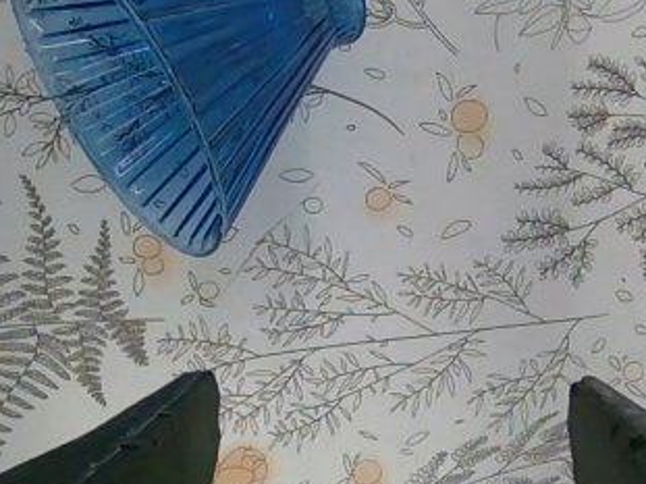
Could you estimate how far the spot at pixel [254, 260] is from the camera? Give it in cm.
28

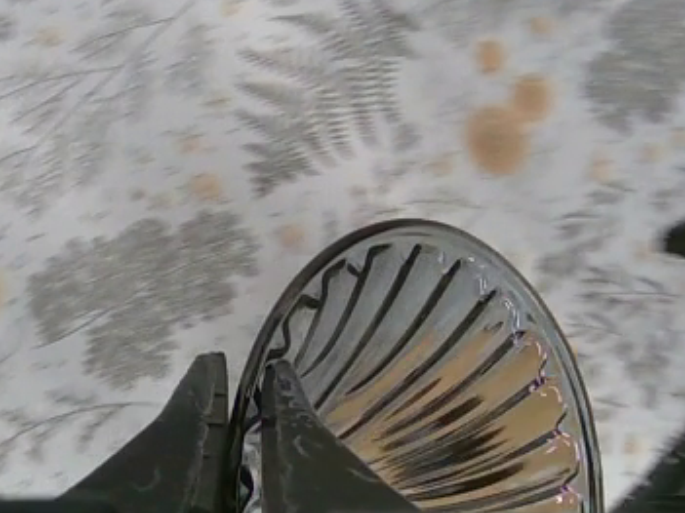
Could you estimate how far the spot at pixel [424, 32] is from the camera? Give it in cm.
50

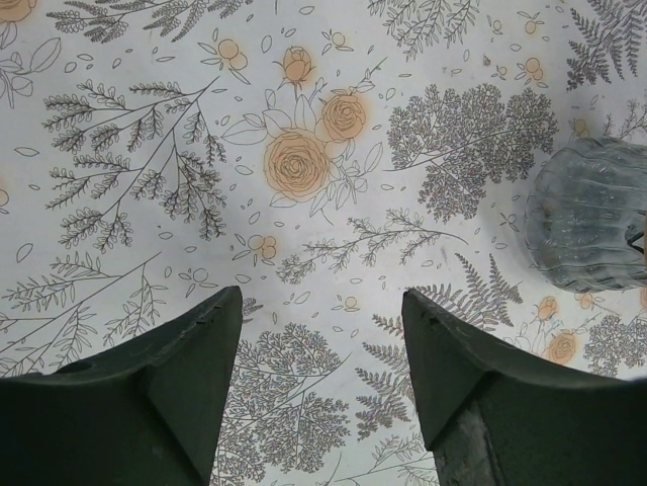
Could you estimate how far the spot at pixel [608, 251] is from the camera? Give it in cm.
24

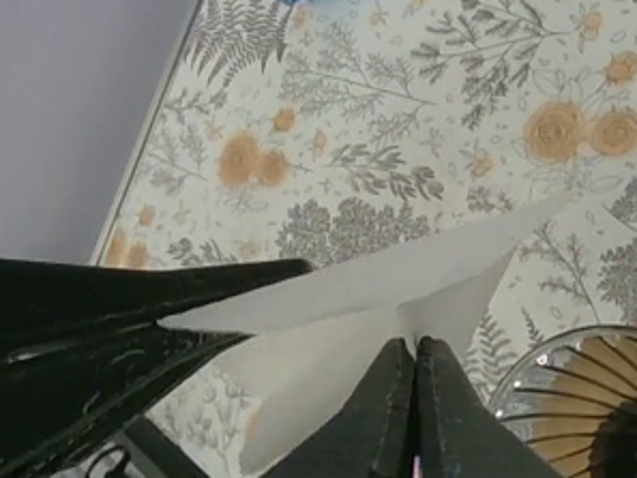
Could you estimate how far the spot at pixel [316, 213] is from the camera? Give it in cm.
62

